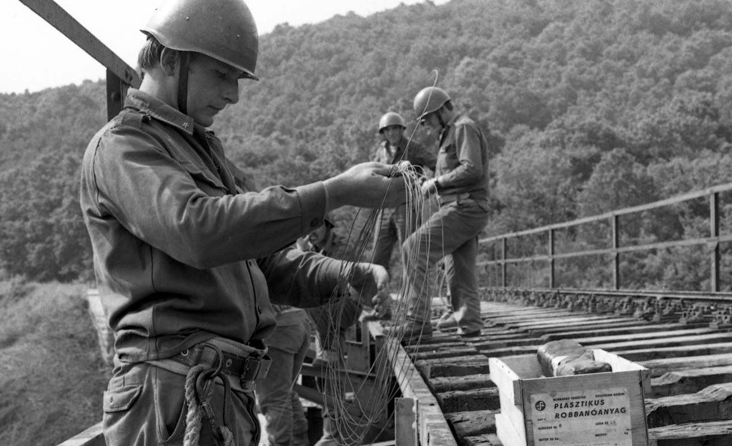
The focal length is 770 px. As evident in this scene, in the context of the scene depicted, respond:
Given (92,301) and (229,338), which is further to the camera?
(92,301)

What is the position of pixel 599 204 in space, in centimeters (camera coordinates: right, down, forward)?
(1403, -111, 4645)

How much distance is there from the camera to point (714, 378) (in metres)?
3.75

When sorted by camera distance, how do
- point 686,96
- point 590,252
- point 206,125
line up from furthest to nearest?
point 686,96 > point 590,252 > point 206,125

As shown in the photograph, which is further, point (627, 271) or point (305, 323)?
point (627, 271)

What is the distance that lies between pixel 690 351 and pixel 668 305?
9.97 feet

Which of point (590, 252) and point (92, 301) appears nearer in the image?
point (590, 252)

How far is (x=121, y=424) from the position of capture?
1904mm

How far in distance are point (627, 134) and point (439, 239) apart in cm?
5562

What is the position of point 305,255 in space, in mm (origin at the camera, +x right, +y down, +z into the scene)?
(-206, 111, 2619)

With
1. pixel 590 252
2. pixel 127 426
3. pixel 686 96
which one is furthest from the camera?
pixel 686 96

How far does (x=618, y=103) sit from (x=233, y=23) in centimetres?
7391

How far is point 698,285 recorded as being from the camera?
35.2 m

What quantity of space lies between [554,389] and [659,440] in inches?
22.2

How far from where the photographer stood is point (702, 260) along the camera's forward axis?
36018mm

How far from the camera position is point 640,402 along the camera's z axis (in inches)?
95.2

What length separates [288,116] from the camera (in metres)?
79.1

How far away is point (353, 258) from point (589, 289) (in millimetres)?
9701

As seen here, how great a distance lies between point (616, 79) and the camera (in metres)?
78.3

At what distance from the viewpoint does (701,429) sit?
9.30ft

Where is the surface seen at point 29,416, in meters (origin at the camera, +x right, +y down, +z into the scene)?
(-15.31, 8.82, 35.13)

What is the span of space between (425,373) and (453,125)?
2.52 meters

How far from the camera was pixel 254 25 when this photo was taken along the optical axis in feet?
7.45
